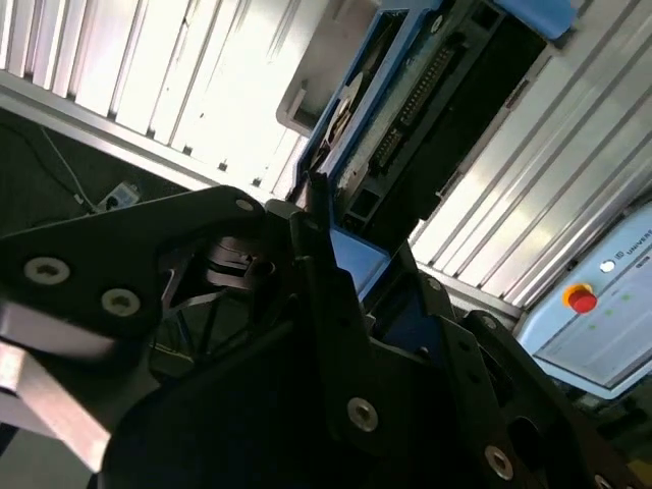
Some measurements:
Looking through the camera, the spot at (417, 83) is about 10.4 cm away.
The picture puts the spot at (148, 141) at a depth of 42.0 cm.
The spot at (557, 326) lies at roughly 52.7 cm from the camera.
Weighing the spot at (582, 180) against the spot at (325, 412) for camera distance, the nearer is the spot at (325, 412).
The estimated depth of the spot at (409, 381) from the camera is 8.4 cm.
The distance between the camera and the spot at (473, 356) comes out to 9.3 cm.
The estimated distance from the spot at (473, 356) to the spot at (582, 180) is 46.5 cm.
